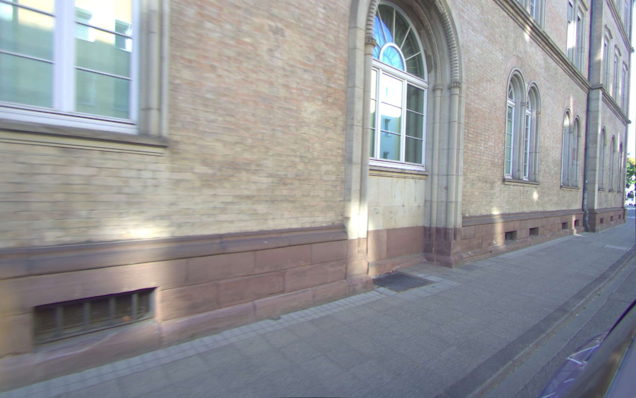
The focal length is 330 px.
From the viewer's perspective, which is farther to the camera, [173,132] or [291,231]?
[291,231]

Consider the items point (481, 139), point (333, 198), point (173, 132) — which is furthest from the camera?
point (481, 139)

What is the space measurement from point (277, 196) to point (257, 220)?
1.19 ft

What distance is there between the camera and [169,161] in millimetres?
2977

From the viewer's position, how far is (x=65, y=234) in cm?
250

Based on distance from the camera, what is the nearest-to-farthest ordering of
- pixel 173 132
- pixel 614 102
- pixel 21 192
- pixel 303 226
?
pixel 21 192 → pixel 173 132 → pixel 303 226 → pixel 614 102

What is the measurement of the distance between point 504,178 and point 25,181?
8.87 meters

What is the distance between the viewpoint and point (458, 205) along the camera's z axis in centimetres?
643

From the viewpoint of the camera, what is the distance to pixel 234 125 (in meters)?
3.38

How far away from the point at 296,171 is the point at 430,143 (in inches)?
146

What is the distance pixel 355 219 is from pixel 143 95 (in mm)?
2860

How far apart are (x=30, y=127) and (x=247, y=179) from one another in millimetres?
1774

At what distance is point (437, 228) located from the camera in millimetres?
6513

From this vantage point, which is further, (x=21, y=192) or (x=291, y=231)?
(x=291, y=231)

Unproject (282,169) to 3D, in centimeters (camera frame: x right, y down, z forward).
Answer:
(-36, -28, 378)

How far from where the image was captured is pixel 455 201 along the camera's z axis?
6.32 m

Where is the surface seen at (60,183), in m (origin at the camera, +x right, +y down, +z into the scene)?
(-1.90, -0.08, 2.46)

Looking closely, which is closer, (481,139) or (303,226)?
(303,226)

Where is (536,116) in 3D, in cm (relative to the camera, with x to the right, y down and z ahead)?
(669, -226, 987)

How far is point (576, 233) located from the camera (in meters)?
12.0

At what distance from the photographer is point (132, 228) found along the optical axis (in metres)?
2.78

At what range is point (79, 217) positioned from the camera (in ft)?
8.37

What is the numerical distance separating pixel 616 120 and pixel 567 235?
9.67 metres
